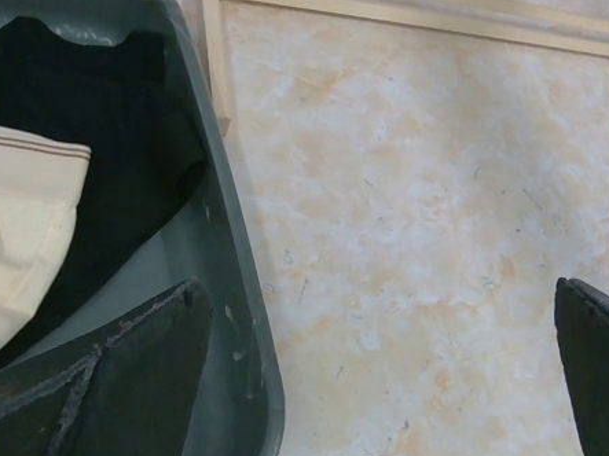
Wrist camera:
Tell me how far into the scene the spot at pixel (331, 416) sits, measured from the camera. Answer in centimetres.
36.0 centimetres
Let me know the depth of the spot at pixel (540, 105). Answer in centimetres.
54.5 centimetres
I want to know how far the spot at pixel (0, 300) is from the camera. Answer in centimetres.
31.4 centimetres
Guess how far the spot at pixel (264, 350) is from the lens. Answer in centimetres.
30.2 centimetres
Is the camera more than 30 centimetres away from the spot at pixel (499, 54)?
yes
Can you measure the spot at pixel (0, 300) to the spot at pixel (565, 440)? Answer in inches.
14.2 inches
